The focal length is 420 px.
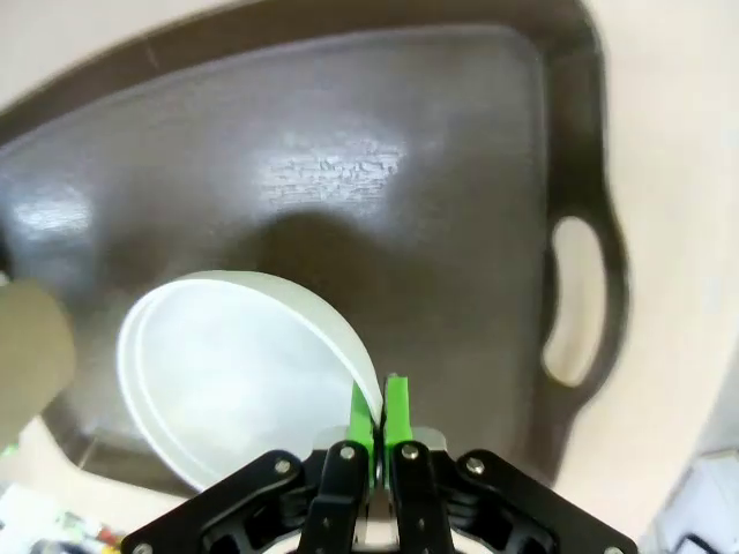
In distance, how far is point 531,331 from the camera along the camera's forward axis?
202 millimetres

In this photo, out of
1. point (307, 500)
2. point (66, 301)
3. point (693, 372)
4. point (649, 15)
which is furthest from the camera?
point (66, 301)

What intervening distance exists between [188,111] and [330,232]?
0.090 meters

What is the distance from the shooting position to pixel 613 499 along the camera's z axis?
25.5cm

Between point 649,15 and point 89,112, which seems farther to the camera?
point 89,112

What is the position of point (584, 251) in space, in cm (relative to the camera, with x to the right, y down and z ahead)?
(10.2, -1.7, 18.2)

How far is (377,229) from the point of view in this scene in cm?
18.9

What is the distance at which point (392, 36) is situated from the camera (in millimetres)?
153

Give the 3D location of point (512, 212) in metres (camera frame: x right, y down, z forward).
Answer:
(0.063, -0.033, 0.179)

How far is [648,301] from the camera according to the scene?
7.44 inches

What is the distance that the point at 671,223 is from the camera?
0.558 feet

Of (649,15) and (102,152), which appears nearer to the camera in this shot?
(649,15)

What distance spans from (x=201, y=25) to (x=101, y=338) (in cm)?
20.7

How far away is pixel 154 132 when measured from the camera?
179 mm

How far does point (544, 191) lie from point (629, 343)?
0.337 feet

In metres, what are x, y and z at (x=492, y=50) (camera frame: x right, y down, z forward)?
(0.051, -0.099, 0.151)

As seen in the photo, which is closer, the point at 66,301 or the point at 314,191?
the point at 314,191

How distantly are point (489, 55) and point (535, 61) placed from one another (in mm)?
20

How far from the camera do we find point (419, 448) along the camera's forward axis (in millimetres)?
105

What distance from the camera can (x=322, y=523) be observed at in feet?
0.258

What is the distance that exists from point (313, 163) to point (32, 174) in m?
0.186

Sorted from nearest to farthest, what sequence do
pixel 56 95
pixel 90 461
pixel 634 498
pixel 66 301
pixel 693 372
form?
pixel 56 95 → pixel 693 372 → pixel 66 301 → pixel 634 498 → pixel 90 461

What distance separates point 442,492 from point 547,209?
132mm
